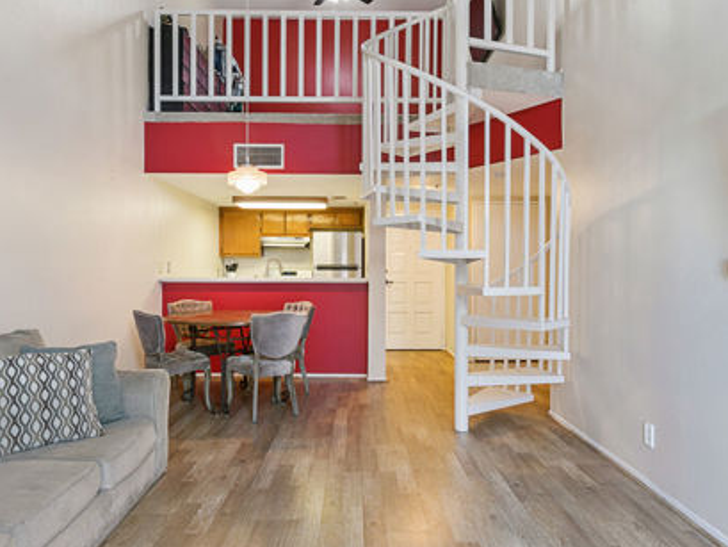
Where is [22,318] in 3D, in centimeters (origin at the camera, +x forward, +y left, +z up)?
(302, 203, -26)

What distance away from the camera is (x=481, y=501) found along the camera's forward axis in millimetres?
2786

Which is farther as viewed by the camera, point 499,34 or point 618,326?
point 499,34

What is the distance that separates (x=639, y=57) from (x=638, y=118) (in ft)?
1.13

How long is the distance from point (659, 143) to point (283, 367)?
3.03m

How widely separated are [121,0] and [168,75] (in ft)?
2.59

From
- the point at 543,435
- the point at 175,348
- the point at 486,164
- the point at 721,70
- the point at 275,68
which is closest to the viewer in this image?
the point at 721,70

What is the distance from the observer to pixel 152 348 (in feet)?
13.8

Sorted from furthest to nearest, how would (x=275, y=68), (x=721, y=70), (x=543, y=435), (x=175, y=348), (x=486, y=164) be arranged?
(x=275, y=68), (x=175, y=348), (x=543, y=435), (x=486, y=164), (x=721, y=70)

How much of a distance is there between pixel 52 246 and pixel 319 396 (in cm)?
268

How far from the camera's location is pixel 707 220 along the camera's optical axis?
2443 millimetres

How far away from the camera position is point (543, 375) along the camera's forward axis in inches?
159

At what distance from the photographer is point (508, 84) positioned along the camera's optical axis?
3872 millimetres

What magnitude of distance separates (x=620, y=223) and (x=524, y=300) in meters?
2.07

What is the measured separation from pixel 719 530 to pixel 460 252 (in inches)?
80.5

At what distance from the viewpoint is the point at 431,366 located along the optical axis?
22.1 feet

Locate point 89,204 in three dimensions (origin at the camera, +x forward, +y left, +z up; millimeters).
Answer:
(3775, 2042, 518)

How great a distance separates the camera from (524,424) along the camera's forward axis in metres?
4.17

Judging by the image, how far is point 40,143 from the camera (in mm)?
3161

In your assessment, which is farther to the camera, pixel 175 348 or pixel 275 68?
pixel 275 68

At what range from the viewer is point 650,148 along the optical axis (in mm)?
2907

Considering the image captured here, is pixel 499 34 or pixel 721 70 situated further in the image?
pixel 499 34

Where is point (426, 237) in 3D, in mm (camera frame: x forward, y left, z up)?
(3935, -472, 274)
